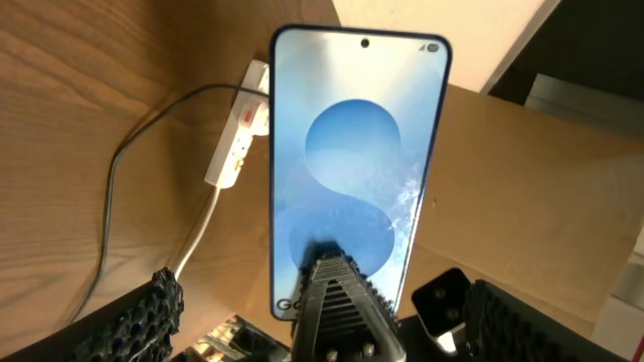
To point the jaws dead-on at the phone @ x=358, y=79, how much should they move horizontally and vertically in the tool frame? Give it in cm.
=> right 1, then up 5
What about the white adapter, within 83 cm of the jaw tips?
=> yes
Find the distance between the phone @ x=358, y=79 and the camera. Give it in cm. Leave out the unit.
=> 13
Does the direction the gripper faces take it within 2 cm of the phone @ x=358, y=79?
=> no
